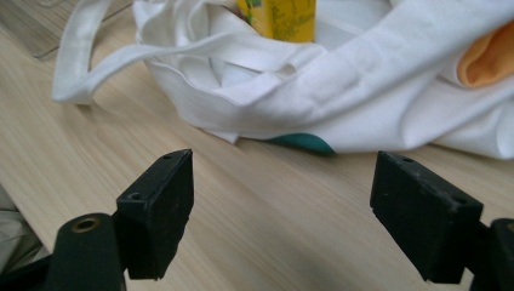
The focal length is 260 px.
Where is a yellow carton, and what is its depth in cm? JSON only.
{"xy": [280, 18], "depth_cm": 18.9}
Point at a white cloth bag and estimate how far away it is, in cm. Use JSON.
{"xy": [358, 92], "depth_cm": 14.9}
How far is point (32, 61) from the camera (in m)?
0.26
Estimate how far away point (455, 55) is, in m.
0.14
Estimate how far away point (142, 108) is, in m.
0.21
